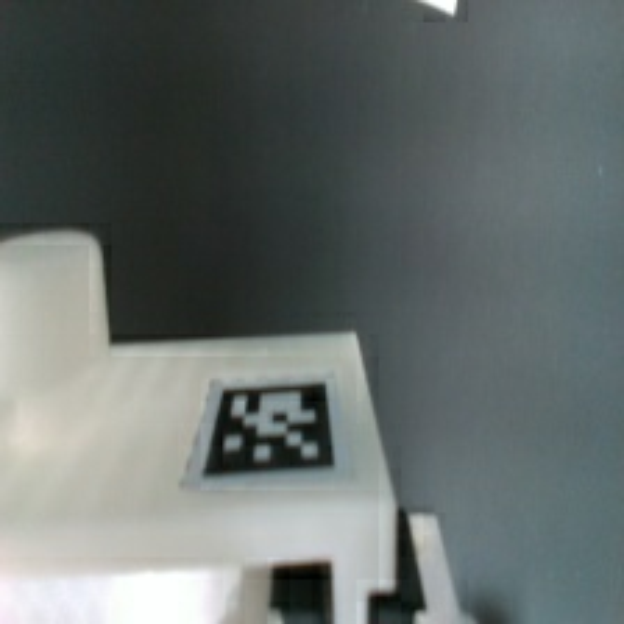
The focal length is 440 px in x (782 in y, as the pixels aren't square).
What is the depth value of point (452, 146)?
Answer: 154 millimeters.
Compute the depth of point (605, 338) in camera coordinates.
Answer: 170 millimeters.
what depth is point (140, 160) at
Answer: 148 millimeters.
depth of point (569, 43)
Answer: 152 millimeters.
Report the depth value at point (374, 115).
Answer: 151 millimeters.
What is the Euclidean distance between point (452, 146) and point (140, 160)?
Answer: 107 millimeters.
